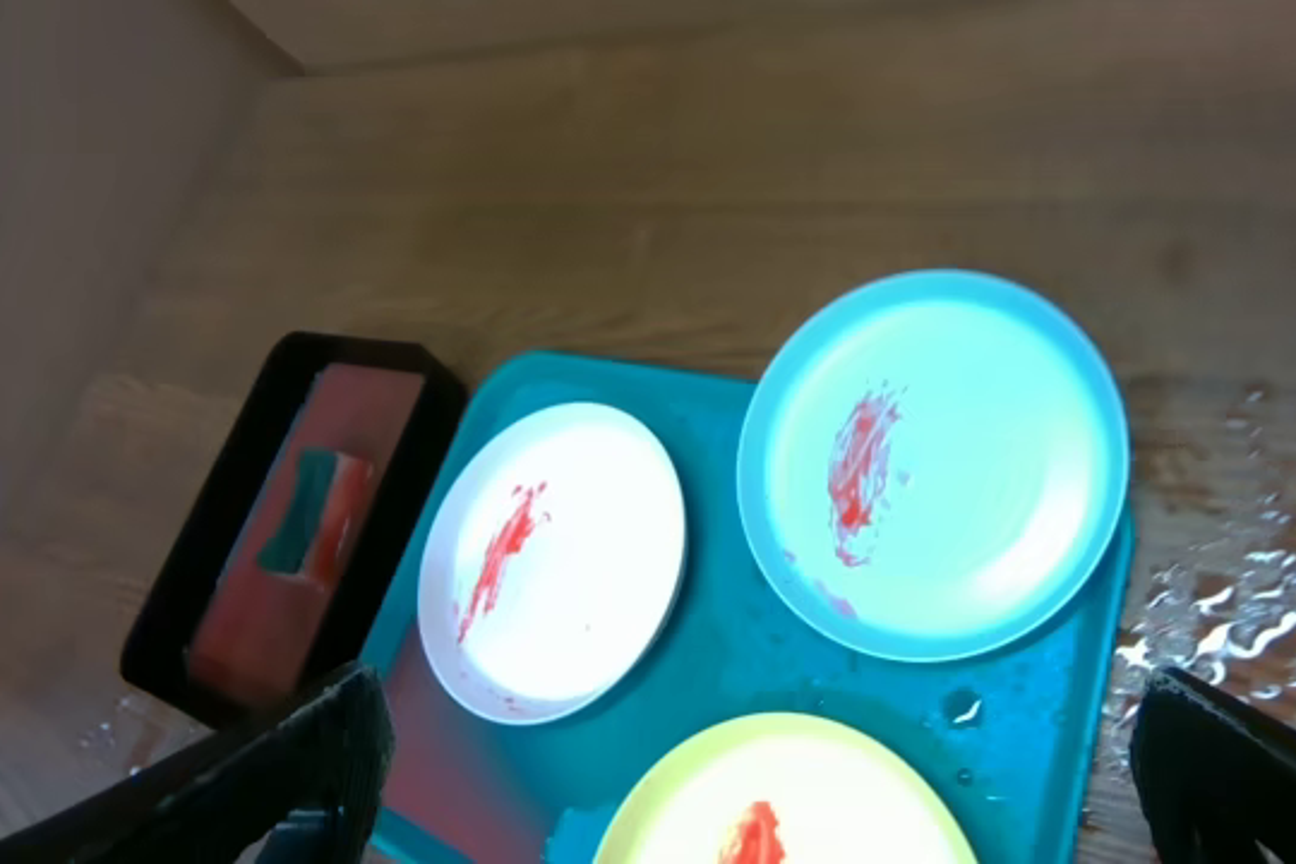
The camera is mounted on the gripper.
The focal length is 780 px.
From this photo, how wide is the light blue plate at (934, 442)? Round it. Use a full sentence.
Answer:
Side to side, the width of the light blue plate at (934, 442) is about 18 centimetres.
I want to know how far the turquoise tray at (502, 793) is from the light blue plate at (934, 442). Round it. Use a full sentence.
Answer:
The segment joining the turquoise tray at (502, 793) and the light blue plate at (934, 442) has a length of 30 centimetres.
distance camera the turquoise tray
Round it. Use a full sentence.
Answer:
The z-distance from the camera to the turquoise tray is 42 centimetres.
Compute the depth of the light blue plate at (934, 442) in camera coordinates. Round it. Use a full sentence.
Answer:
Seen from the camera, the light blue plate at (934, 442) lies at a depth of 38 centimetres.
